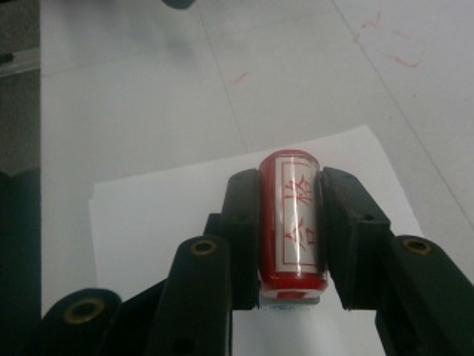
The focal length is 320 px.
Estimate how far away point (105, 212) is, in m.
0.16
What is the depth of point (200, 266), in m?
0.06
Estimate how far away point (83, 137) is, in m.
0.18
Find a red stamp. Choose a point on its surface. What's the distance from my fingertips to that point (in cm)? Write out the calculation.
Where the fingertips would meet: pixel (287, 196), depth ≈ 11.2 cm
Red stamp: pixel (292, 223), depth ≈ 9.2 cm
Ahead = object depth - fingertip depth = 9.2 - 11.2 = -2.0 cm
Right of the fingertips ≈ 0.0 cm
Down from the fingertips ≈ 0.6 cm
Total distance = √(ahead² + right² + down²) = √((-2.0)² + 0.0² + 0.6²) = 2.1 cm
